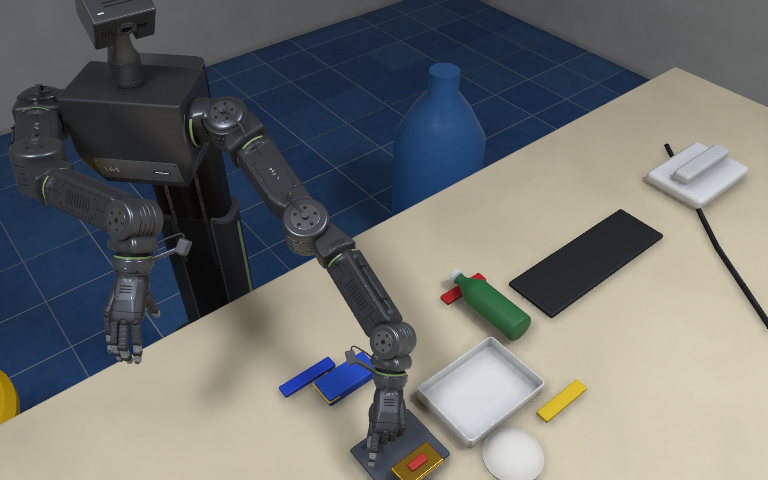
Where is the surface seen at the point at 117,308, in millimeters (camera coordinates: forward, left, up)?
(1050, 427, -110)

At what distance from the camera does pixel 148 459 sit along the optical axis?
1268 millimetres

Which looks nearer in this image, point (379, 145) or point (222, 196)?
point (222, 196)

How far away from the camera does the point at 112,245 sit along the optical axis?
105.8 cm

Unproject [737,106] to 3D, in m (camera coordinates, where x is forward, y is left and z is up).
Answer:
(2.222, -1.200, 0.453)

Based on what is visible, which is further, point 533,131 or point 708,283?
point 533,131

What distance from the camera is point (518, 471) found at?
1232 mm

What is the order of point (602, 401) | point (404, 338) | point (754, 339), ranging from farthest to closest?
point (754, 339) → point (602, 401) → point (404, 338)

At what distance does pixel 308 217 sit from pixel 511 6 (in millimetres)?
4018

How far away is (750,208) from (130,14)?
5.416 ft

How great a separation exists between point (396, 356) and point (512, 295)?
1.606ft

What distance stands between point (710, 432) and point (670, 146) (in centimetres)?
102.5

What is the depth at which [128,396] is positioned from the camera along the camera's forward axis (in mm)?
1371

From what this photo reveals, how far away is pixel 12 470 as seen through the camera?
1250mm

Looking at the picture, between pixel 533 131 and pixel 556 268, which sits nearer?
pixel 556 268

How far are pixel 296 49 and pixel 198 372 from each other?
338.3 cm

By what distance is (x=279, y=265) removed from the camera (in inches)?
114.87

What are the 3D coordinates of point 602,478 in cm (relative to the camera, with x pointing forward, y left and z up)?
(124.6, -41.6, -45.4)

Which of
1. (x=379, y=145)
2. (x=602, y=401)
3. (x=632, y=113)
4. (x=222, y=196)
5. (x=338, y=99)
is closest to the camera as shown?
(x=602, y=401)

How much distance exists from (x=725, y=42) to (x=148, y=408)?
11.946ft

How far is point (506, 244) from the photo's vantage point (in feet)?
5.634

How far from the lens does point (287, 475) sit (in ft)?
4.088

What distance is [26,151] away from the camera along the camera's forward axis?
1.168 meters
